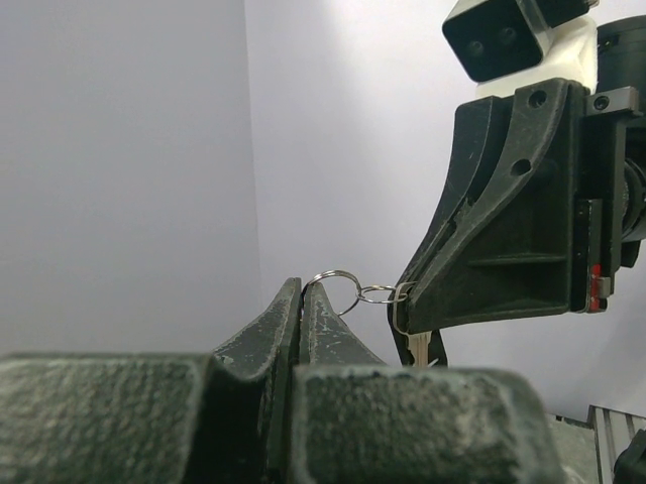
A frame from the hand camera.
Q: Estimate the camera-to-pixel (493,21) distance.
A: 0.187 m
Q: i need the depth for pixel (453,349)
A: 0.766 m
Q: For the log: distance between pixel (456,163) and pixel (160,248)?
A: 0.674 m
